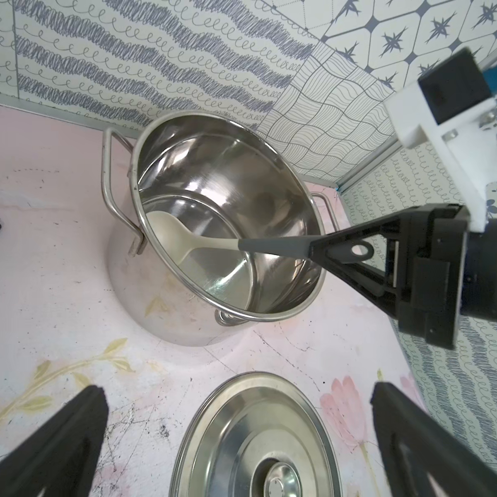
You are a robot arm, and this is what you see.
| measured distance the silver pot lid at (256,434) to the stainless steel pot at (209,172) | 367 millimetres |
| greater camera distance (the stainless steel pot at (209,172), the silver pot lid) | the stainless steel pot |
